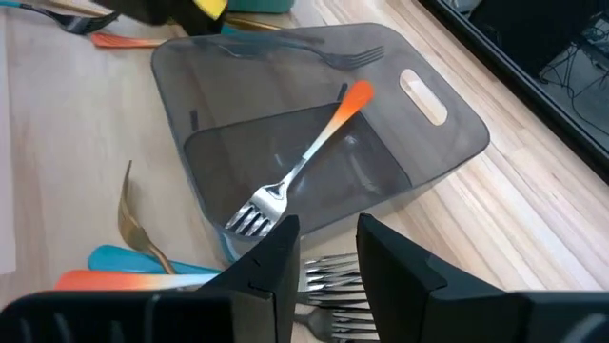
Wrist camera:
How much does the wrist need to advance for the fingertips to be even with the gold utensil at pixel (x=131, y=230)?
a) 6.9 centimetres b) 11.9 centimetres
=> a
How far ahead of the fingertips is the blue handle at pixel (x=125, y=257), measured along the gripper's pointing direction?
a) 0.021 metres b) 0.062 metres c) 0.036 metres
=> b
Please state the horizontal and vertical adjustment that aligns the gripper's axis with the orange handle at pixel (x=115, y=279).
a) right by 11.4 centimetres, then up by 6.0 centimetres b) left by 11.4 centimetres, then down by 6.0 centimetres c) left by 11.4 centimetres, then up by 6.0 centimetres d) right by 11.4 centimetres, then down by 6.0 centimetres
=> b
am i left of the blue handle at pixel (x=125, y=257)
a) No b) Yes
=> a
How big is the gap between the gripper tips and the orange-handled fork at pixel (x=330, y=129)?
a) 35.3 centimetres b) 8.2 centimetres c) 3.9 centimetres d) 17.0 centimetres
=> d
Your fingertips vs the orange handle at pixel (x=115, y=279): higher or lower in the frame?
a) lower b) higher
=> b
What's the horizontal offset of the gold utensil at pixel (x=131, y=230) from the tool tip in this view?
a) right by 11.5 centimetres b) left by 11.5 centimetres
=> b
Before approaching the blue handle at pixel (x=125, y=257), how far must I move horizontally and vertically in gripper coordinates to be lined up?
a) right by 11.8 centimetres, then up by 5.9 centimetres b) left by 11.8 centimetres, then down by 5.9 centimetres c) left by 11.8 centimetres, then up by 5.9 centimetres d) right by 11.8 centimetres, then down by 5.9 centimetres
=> b
